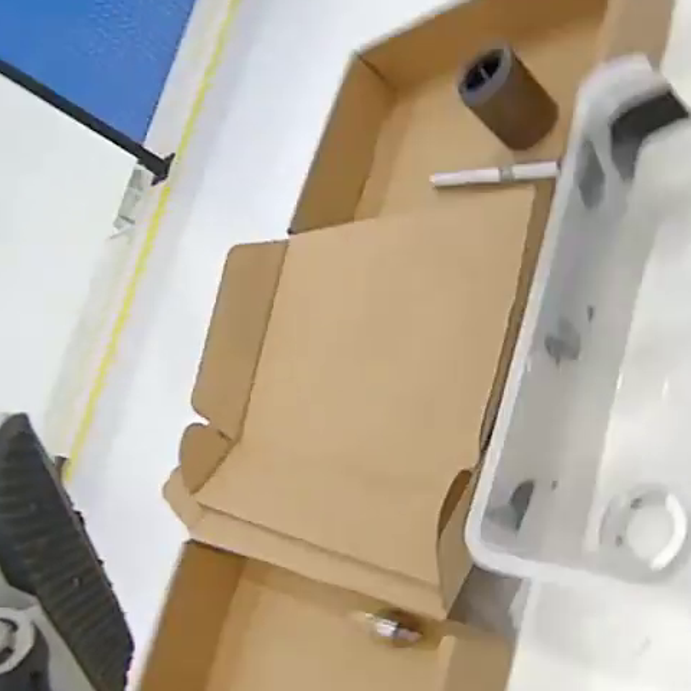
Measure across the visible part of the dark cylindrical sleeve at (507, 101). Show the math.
Physical span ≈ 8.2 cm
Opposite edges: (473, 60), (541, 141)
Apparent span = √((541 - 473)² + (141 - 60)²) = 106 px
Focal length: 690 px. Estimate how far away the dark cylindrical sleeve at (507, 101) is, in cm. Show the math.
Distance = focal length · physical span / apparent span = 690 · 8.2 / 106 = 53.4 cm
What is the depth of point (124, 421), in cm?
257.7
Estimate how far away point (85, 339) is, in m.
3.004
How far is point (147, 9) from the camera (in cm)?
298.7
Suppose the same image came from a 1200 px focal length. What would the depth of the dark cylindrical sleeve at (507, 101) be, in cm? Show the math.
Distance = focal length · physical span / apparent span = 1200 · 8.2 / 106 = 92.8 cm
